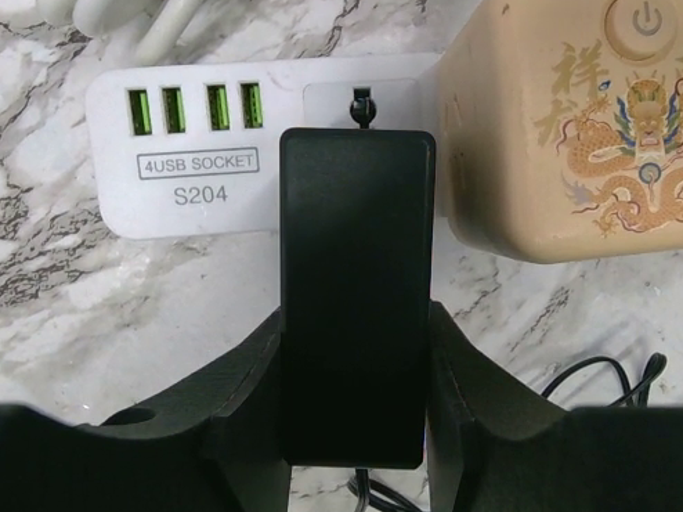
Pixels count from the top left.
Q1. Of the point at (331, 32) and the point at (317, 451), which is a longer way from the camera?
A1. The point at (331, 32)

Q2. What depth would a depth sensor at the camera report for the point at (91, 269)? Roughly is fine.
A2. 8 inches

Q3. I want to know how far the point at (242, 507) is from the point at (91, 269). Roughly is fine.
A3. 5 inches

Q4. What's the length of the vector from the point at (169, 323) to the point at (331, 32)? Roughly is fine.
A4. 5 inches

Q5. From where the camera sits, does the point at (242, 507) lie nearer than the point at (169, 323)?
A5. Yes

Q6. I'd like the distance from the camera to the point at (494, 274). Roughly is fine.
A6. 8 inches

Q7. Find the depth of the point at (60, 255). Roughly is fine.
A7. 8 inches

